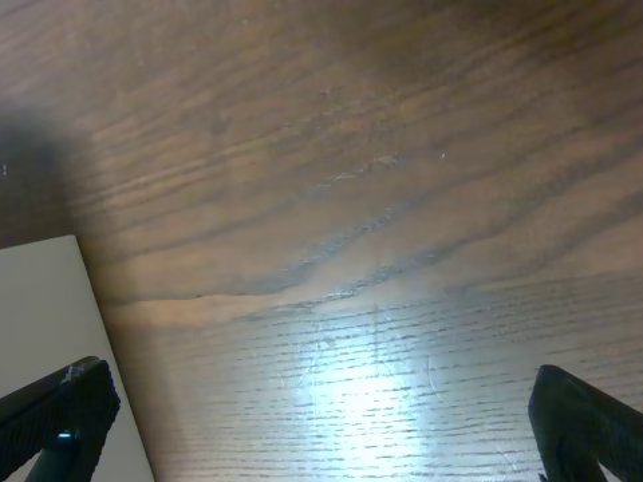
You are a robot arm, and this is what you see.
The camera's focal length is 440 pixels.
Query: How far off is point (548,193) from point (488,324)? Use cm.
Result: 6.2 cm
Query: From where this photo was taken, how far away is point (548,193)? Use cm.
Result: 17.7 cm
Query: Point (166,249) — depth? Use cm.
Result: 23.9 cm
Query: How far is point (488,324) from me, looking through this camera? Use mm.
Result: 193 mm
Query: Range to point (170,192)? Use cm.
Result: 23.2 cm
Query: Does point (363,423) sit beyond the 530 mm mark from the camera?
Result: No
